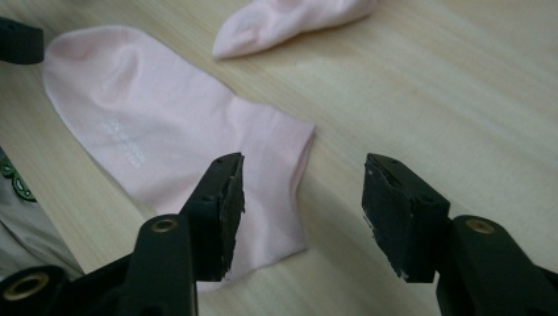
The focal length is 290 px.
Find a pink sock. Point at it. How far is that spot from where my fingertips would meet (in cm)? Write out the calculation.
Where the fingertips would meet: pixel (301, 174), depth ≈ 11.2 cm
Pink sock: pixel (155, 119), depth ≈ 16.5 cm
Ahead = object depth - fingertip depth = 16.5 - 11.2 = 5.3 cm
Right of the fingertips ≈ -8.0 cm
Down from the fingertips ≈ -2.9 cm
Straight-line distance = √(ahead² + right² + down²) = √(5.3² + (-8.0)² + (-2.9)²) = 10.0 cm
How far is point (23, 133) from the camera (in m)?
0.190
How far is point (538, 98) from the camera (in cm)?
13.2
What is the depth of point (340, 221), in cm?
13.4
